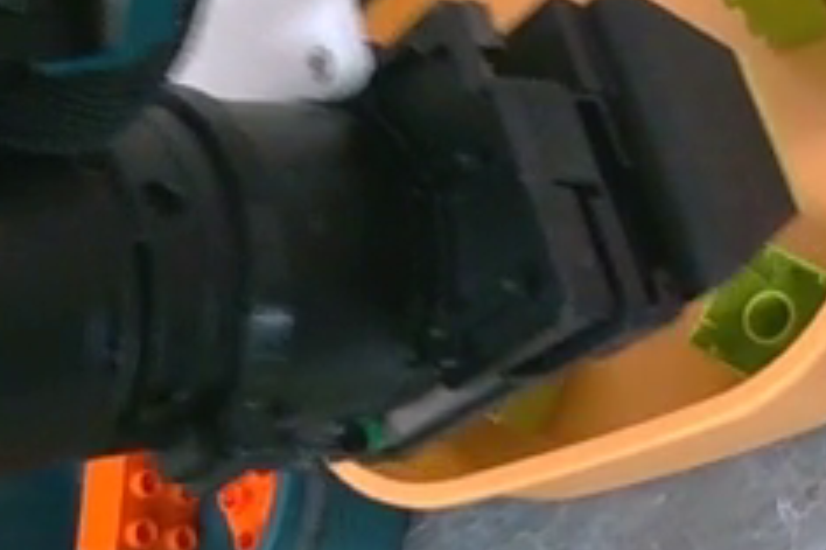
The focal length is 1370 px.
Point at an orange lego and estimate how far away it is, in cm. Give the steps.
Location: (138, 520)
Edge pixels: (82, 509), (194, 509)
Span in pixels = 194 - 82 = 112 px
Physical span ≈ 3.4 cm
Distance = focal length × physical span / span in pixels = 1370 × 3.4 / 112 = 41.6 cm
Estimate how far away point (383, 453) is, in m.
0.259
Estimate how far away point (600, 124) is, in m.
0.239
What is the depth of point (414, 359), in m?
0.234
